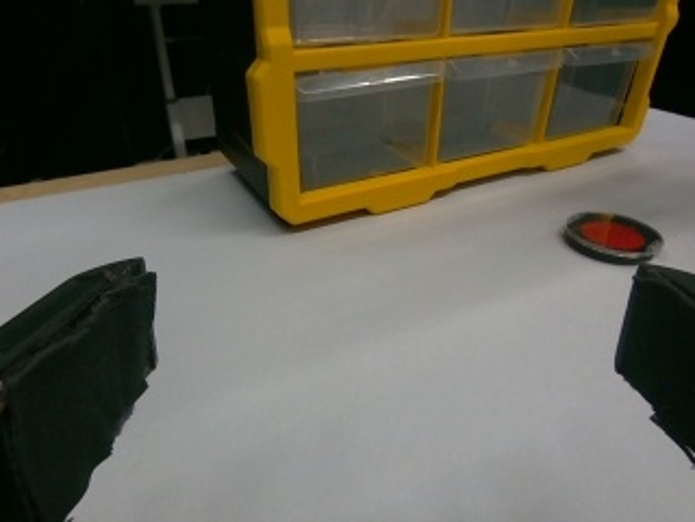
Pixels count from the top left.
**Please tell me the depth of the disc at column 613, row 235 as seen from the camera. [cm] Format: JSON**
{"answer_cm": 32.3}

**Which is farther out, the point at column 507, row 401 or the point at column 107, row 59? Format: JSON**
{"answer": "point at column 107, row 59"}

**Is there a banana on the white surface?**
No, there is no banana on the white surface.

**Compute the depth of the organiser at column 446, row 164 in camera coordinates. [cm] Format: JSON**
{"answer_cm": 38.8}

**Can you tell me which is farther away, the point at column 137, row 364 or the point at column 637, row 257? Format: JSON**
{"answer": "point at column 637, row 257"}

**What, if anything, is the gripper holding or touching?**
The gripper does not appear to be holding anything.

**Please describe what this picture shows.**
The picture shows two dark gripper fingers above a white surface, with a yellow-framed organiser of transparent drawers and a round, dark-rimmed object with a red centre beyond them.

